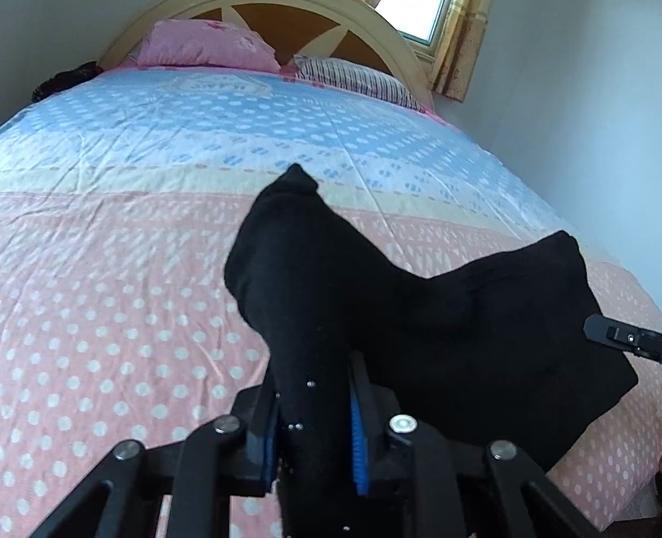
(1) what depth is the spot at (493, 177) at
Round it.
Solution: Approx. 33 inches
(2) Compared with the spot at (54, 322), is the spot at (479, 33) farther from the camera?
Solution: Yes
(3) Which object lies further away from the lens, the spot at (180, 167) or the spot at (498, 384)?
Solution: The spot at (180, 167)
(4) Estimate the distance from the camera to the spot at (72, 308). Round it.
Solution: Approx. 8 inches
